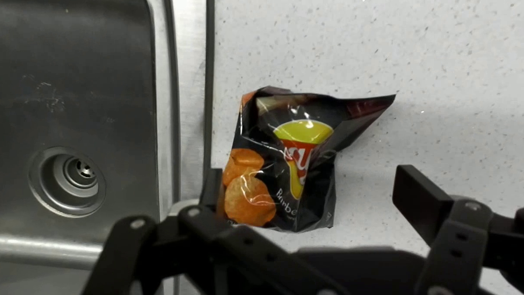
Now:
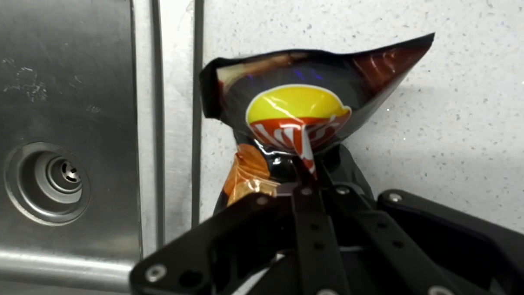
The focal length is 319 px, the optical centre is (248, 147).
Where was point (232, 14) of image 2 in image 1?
[237, 68]
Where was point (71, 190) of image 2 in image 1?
[87, 185]
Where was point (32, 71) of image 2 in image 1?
[51, 85]
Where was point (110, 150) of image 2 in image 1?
[123, 156]
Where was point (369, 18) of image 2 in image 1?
[349, 76]
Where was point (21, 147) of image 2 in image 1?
[42, 151]
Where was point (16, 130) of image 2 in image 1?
[38, 136]
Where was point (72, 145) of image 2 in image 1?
[89, 151]
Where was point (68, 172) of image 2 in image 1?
[82, 169]
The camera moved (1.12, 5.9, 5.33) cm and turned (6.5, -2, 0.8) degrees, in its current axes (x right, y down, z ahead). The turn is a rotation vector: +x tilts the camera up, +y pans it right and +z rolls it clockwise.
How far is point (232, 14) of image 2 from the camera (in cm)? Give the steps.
Match in image 1: (237, 68)
Lens distortion: small
Without the rotation = (237, 68) rotated by (-6.5, 2, -0.8) degrees = (247, 106)
Disparity in y = 106 - 14 = 92 px
Pixels from centre = 106 - 147 = -41 px
Depth = (focal length × move down - pixels from centre × move ahead) / disparity = (319 × 5.9 - (-41) × 5.33) / 92 = (1882.1 - (-218.53)) / 92 = 2100.63 / 92 = 22.8 cm
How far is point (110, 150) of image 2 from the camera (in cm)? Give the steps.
Match in image 1: (123, 156)
Lens distortion: small
Without the rotation = (123, 156) rotated by (-6.5, 2, -0.8) degrees = (135, 194)
Disparity in y = 194 - 150 = 44 px
Pixels from centre = 194 - 147 = 47 px
Depth = (focal length × move down - pixels from centre × move ahead) / disparity = (319 × 5.9 - 47 × 5.33) / 44 = (1882.1 - 250.51) / 44 = 1631.59 / 44 = 37.1 cm
